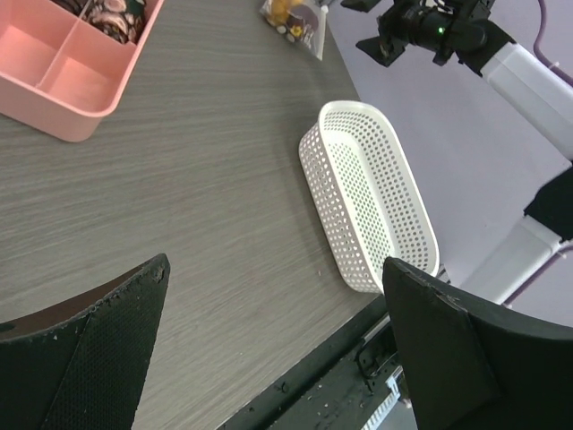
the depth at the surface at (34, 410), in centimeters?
Roughly 6.6 cm.

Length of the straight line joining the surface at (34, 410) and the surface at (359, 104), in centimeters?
approx 67.3 cm

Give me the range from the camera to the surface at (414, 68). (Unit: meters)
Estimated at 0.788 m.

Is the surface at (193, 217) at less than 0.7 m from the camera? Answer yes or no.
yes

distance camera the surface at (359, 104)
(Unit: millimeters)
Its depth is about 663 mm.

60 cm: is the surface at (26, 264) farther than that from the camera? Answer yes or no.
no

